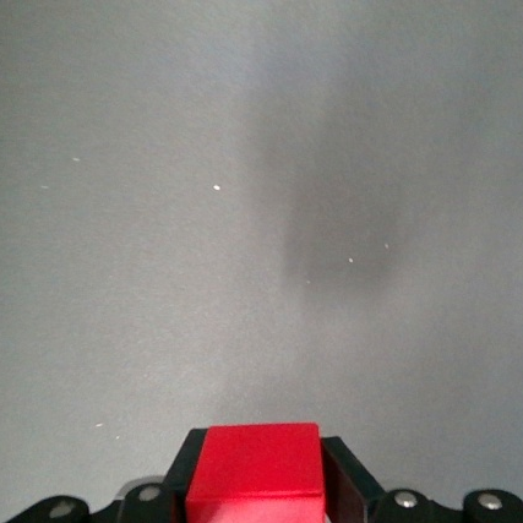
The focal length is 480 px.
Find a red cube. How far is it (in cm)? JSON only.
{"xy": [255, 501], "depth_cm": 11.3}
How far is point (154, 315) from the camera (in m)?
0.238
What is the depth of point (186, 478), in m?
0.128
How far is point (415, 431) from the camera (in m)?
0.258
